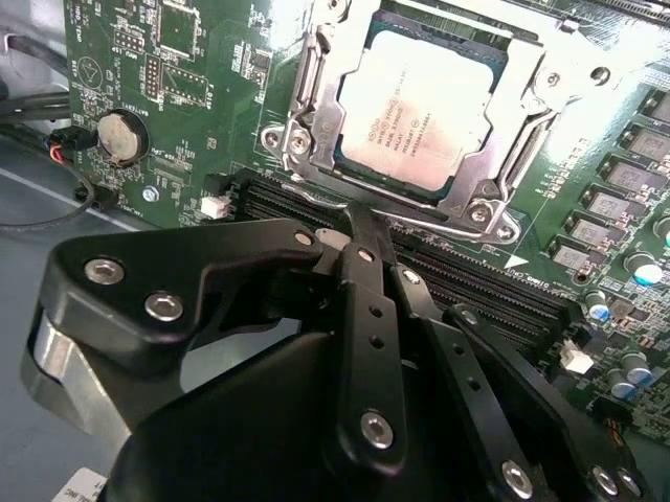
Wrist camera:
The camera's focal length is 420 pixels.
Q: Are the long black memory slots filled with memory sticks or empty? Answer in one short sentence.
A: The visible memory slots look empty.
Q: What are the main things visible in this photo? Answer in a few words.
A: Green circuit board, processor, memory slots, coin battery, cables, black robot gripper
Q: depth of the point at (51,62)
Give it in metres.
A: 0.194 metres
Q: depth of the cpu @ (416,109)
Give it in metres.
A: 0.134 metres
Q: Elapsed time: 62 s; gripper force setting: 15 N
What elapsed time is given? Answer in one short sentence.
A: The elapsed time is 62 s.
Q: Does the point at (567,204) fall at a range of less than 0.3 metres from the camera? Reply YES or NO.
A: YES
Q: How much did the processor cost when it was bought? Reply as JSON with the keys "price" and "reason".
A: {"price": null, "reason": "The photo can't show what the processor cost."}
